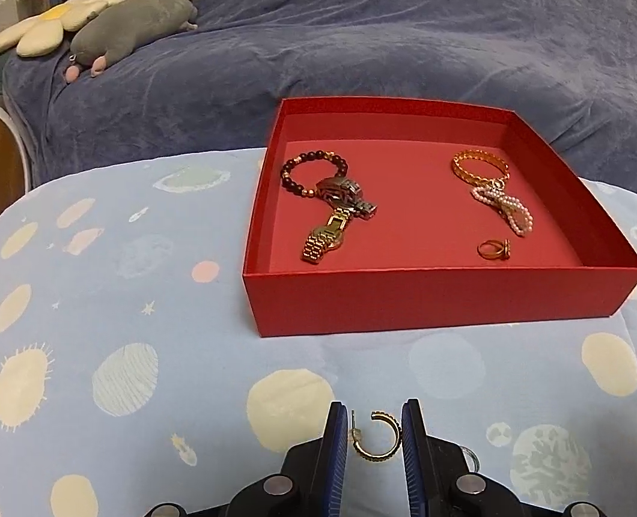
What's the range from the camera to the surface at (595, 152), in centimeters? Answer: 67.6 cm
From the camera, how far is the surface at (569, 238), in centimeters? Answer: 25.3 cm
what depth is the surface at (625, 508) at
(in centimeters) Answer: 10.8 cm
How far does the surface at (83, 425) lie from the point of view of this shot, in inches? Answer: 6.5 in
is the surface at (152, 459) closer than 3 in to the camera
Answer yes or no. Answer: no
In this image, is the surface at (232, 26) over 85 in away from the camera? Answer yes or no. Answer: no
